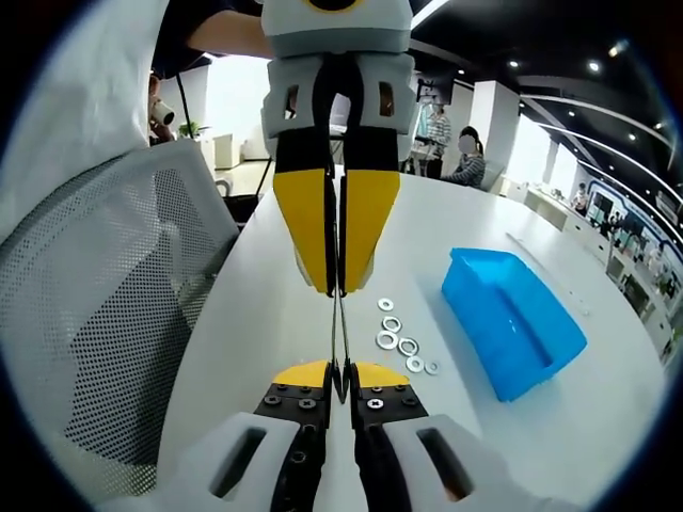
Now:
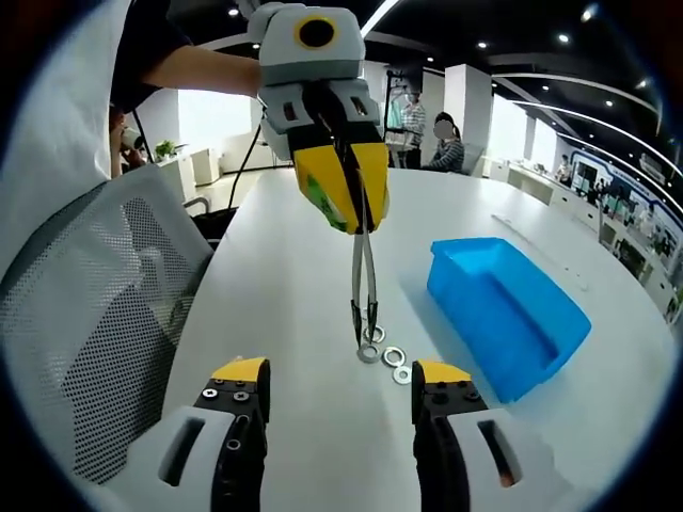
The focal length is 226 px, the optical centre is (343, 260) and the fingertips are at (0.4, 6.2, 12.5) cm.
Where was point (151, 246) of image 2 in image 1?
[171, 221]
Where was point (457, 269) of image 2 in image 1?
[472, 276]
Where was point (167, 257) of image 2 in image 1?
[191, 233]
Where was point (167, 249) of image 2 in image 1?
[194, 224]
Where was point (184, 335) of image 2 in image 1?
[201, 315]
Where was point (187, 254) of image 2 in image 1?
[214, 232]
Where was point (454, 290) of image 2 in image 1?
[465, 294]
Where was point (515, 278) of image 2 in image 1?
[523, 294]
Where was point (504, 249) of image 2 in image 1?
[515, 264]
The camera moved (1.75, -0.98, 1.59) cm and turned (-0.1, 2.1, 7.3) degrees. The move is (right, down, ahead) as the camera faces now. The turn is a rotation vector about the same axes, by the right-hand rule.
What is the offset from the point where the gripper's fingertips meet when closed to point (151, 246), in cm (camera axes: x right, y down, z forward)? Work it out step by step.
In image 1: (171, 221)
Lens distortion: too large to triangulate
Estimated depth ≈ 19.1 cm
Right of the camera ≈ -22.3 cm
Down from the camera ≈ -1.6 cm
Offset = (right, down, depth) − fingertips = (-22.3, -1.6, 19.1) − (0.4, 6.2, 12.5) = (-22.7, -7.8, 6.6) cm
Between the fingers? no
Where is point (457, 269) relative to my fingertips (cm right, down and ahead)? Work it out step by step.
In image 1: (472, 276)
Lens distortion: too large to triangulate
Estimated depth ≈ 17.8 cm
Right of the camera ≈ 9.9 cm
Down from the camera ≈ 0.7 cm
Offset = (right, down, depth) − fingertips = (9.9, 0.7, 17.8) − (0.4, 6.2, 12.5) = (9.5, -5.5, 5.3) cm
Between the fingers? no
